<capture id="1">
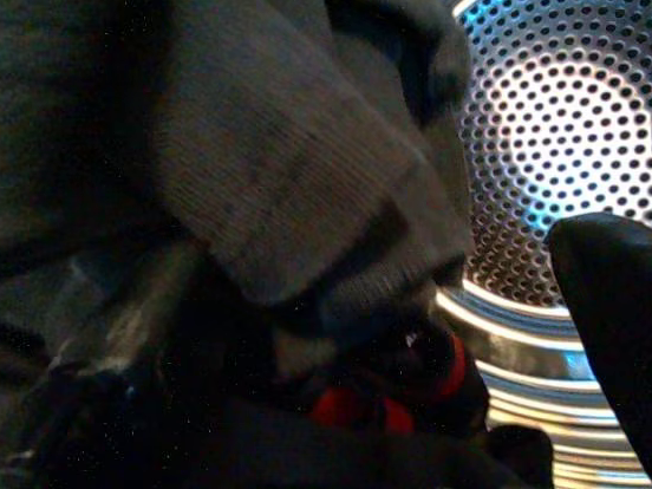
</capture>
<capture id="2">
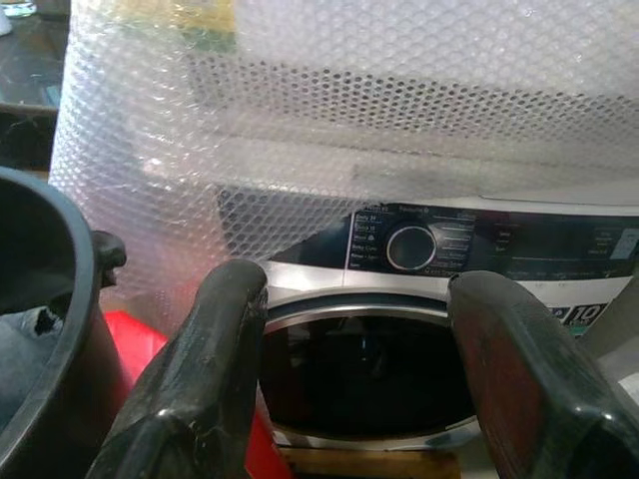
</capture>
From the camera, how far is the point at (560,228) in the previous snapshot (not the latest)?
94 millimeters
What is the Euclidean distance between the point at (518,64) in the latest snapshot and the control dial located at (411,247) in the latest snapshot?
192 millimeters
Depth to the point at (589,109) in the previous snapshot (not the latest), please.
424 millimeters
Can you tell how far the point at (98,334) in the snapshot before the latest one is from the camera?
62 millimeters
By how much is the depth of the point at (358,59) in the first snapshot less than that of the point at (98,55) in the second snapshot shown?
134 millimeters
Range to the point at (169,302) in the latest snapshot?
368 millimeters
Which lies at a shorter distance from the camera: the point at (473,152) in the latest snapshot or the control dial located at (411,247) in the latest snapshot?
The point at (473,152) in the latest snapshot
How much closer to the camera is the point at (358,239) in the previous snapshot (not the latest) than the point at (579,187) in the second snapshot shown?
278 millimeters
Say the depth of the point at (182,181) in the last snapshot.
298 millimeters
